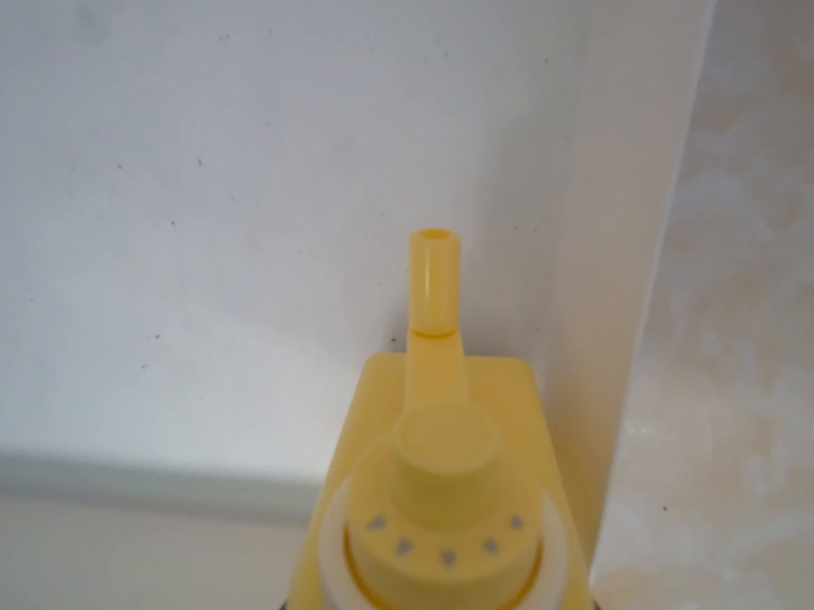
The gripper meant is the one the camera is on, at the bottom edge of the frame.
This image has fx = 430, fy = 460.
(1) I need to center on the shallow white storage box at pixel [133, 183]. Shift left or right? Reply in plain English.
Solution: Aligning the TCP with the shallow white storage box at pixel [133, 183] requires a shift to the left.
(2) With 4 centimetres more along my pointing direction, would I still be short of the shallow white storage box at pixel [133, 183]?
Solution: Yep
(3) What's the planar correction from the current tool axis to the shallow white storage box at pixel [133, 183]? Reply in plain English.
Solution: The in-plane displacement from the gripper axis to the shallow white storage box at pixel [133, 183] amounts to 8.7 centimetres to the left and 7.4 centimetres up.
